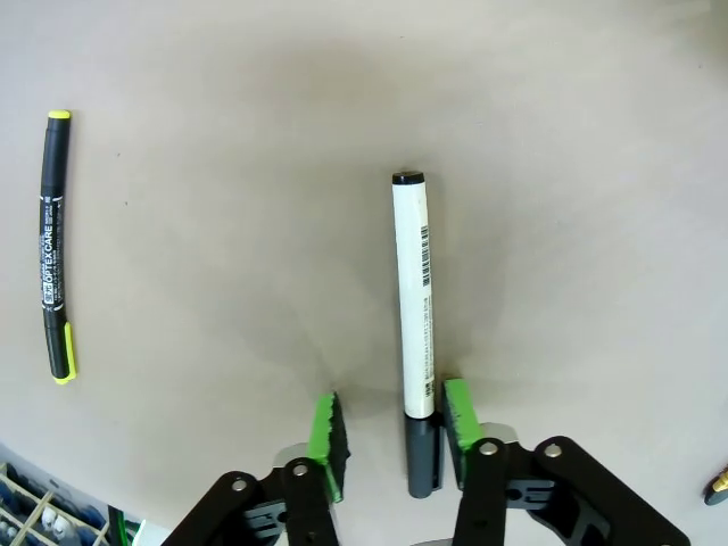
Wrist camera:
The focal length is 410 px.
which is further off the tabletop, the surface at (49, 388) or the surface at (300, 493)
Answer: the surface at (300, 493)
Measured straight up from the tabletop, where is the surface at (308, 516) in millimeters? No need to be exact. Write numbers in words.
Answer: seventy-four millimetres
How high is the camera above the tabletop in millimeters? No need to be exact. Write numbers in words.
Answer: one hundred twenty-seven millimetres
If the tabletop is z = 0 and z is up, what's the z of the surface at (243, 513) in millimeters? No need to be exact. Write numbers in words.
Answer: seventy-two millimetres
